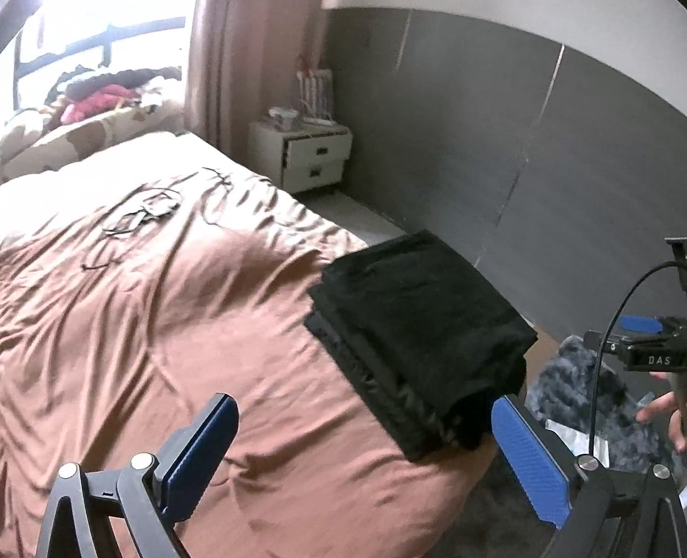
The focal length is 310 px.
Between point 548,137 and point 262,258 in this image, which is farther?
point 548,137

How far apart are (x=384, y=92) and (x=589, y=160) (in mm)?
953

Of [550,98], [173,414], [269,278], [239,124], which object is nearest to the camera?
[173,414]

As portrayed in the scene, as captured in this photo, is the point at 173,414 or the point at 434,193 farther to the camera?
the point at 434,193

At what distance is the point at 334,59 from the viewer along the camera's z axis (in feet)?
4.48

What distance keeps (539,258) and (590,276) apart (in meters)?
0.24

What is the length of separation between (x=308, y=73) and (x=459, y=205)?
3.373 ft

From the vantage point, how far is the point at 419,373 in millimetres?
332

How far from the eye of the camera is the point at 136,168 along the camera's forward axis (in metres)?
0.82

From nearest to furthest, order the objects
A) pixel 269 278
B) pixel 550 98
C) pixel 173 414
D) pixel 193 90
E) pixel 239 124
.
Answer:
pixel 173 414 → pixel 269 278 → pixel 550 98 → pixel 193 90 → pixel 239 124

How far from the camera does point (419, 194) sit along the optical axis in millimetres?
1387

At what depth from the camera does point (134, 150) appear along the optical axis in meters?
0.94

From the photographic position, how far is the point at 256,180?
83.1 centimetres

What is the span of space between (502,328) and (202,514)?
45.9cm

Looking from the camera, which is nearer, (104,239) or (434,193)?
(104,239)

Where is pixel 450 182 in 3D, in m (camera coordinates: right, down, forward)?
(0.463, -0.429, 1.243)

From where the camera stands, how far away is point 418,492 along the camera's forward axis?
29.8cm

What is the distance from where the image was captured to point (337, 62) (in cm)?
136.2

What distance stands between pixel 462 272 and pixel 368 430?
0.28m

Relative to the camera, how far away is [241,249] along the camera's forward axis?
0.55 meters

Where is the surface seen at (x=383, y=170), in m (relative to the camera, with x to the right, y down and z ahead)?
(0.195, -0.553, 1.479)

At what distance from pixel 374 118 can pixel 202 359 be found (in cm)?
137.8

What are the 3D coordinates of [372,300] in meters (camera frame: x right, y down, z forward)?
(0.039, 0.028, 0.405)
